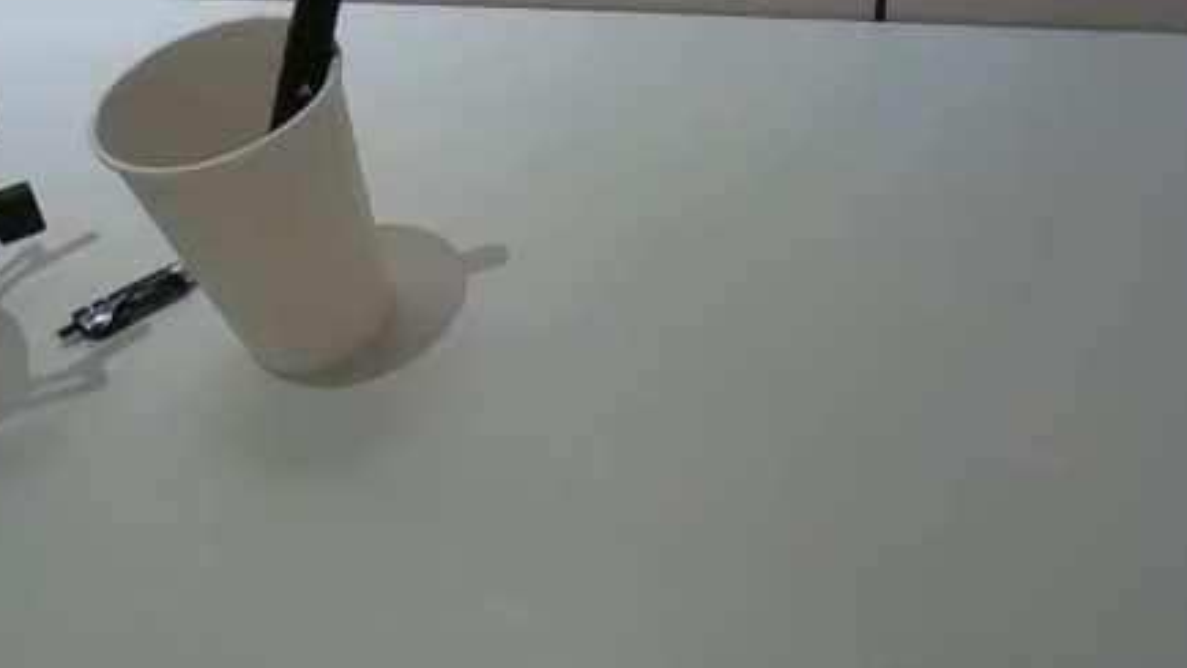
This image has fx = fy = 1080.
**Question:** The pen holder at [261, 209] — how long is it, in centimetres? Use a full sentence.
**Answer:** The maximum extent of the pen holder at [261, 209] is roughly 13 centimetres.

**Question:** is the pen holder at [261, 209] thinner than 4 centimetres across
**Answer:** no

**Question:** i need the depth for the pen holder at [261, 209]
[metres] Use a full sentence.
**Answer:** In this image, the depth of the pen holder at [261, 209] is roughly 0.35 metres.

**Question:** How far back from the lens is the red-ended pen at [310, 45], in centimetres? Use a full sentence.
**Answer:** From the lens, the red-ended pen at [310, 45] is about 35 centimetres away.

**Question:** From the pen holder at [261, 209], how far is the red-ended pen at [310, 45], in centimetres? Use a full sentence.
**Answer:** The vector from the pen holder at [261, 209] to the red-ended pen at [310, 45] has a length of 6 centimetres.

